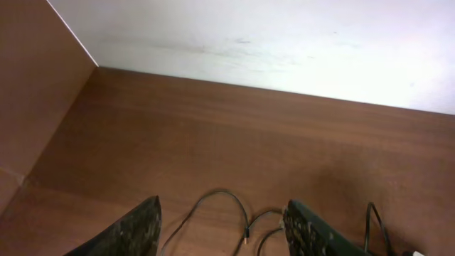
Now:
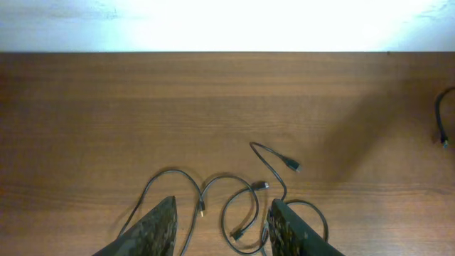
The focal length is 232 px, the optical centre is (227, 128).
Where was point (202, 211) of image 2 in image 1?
[245, 238]
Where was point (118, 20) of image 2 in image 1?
[203, 54]
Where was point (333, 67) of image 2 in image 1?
[399, 123]
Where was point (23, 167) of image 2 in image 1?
[102, 161]
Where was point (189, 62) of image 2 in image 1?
[255, 97]
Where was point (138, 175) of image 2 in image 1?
[193, 190]
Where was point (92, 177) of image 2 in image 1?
[153, 182]
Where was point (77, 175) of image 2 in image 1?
[141, 177]
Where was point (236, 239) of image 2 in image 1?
out of view
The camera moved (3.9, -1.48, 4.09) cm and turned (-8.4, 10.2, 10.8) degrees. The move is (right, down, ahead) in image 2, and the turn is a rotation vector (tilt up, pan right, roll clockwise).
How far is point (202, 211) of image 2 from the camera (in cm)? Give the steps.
Same point in image 1: (245, 238)
Lens distortion: small
Without the rotation = (245, 238) rotated by (8.4, -10.2, -10.8) degrees = (220, 197)
Disparity in x = 220 - 202 = 18 px
Pixels from centre = 220 - 227 = -7 px
Depth = (focal length * move right - pixels from centre * move ahead) / disparity = (232 * 3.9 - (-7) * 4.09) / 18 = (904.8 - (-28.63)) / 18 = 933.43 / 18 = 51.9 cm
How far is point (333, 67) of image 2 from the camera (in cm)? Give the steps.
Same point in image 1: (399, 123)
Lens distortion: small
Without the rotation = (399, 123) rotated by (8.4, -10.2, -10.8) degrees = (338, 65)
Disparity in x = 338 - 333 = 5 px, too small to triangulate
Depth ~ 67.8 cm
